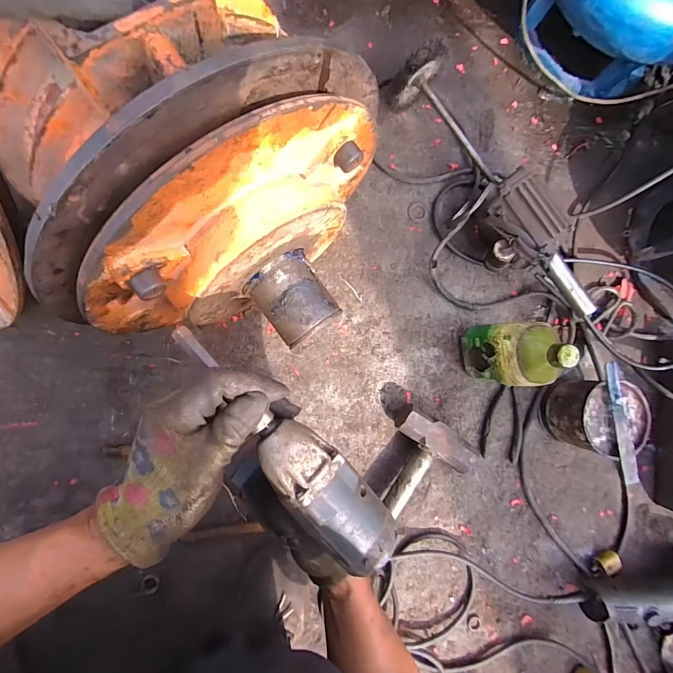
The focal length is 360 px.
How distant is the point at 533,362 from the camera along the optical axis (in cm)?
48.4

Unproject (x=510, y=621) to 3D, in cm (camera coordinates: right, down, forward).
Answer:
(28.8, 47.1, 58.9)

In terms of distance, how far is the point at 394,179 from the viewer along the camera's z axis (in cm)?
64.7

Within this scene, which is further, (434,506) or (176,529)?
(434,506)

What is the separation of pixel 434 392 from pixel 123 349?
515 millimetres

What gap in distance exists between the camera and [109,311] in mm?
331

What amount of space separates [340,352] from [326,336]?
36mm

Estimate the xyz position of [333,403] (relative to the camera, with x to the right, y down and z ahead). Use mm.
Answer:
(-5, 112, 593)

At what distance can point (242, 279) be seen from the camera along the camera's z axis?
35.9 centimetres

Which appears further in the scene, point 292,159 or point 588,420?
point 588,420

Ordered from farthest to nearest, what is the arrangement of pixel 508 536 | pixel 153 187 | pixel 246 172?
pixel 508 536 → pixel 246 172 → pixel 153 187

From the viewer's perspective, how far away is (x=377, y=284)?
0.626 m

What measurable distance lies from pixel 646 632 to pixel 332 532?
71.1 centimetres

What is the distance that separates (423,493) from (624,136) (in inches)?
32.15

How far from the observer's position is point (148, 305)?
372 millimetres

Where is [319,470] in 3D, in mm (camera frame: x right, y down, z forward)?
(-13, 100, 265)

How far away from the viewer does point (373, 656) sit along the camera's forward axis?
0.343 m

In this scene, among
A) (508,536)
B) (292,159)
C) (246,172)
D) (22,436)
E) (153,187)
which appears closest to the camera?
(153,187)

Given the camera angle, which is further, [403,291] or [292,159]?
[403,291]

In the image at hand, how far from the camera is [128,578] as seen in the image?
515mm

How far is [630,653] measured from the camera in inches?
23.51

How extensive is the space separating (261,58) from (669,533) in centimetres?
92.4

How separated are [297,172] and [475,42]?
640 mm
